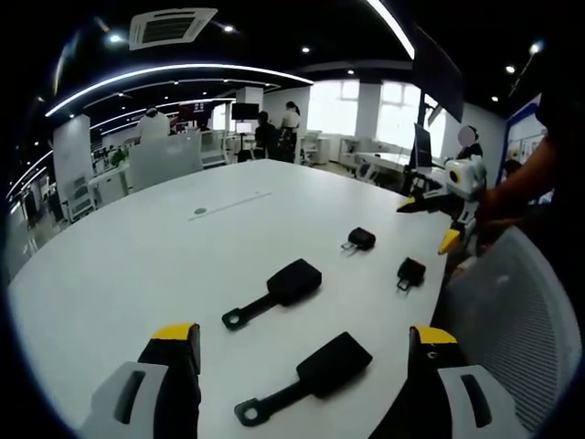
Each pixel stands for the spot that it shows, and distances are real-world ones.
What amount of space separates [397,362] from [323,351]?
0.105 metres

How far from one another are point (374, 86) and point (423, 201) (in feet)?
14.724

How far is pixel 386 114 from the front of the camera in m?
3.291

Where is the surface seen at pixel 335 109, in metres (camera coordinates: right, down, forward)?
(0.839, -3.067, 4.039)

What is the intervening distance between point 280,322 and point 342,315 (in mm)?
88

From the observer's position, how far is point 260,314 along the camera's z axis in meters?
0.251

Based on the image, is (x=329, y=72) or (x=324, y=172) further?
(x=329, y=72)

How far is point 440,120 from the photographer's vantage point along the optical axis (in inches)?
98.94

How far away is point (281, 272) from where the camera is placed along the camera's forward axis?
28.9 centimetres

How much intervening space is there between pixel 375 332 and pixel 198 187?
79.2 cm

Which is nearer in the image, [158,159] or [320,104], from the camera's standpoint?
[158,159]

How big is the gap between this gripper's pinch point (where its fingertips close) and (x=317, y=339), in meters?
0.133

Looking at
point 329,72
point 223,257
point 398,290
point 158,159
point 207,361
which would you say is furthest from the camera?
point 329,72

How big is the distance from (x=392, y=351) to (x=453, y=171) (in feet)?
1.013

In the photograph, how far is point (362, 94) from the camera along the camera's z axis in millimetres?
3425

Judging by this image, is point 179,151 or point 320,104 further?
point 320,104

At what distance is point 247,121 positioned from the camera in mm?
3225

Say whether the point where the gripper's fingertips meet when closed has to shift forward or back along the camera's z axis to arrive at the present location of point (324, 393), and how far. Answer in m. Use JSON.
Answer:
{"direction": "forward", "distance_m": 0.042}

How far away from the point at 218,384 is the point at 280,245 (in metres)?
0.285

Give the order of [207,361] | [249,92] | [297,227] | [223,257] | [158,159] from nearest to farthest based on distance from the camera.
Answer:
[207,361] < [223,257] < [297,227] < [158,159] < [249,92]

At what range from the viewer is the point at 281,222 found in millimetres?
477

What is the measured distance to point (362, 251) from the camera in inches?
15.33

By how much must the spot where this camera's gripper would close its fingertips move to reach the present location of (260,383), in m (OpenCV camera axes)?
(-0.048, 0.110, 0.050)

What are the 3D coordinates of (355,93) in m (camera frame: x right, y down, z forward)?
(1.261, -3.257, 3.540)

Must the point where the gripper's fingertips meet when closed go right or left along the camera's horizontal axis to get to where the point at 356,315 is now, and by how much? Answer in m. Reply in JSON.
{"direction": "right", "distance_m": 0.077}

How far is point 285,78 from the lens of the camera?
13.844ft

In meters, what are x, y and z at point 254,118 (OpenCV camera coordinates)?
(-0.898, -2.211, 3.187)
